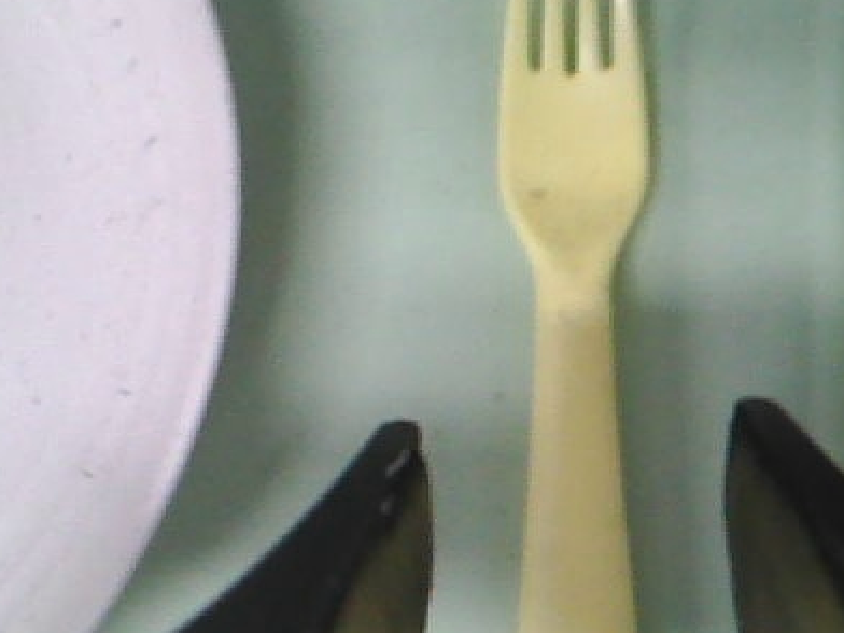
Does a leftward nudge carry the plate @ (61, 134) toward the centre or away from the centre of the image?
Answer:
away from the centre
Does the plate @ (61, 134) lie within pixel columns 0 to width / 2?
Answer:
yes
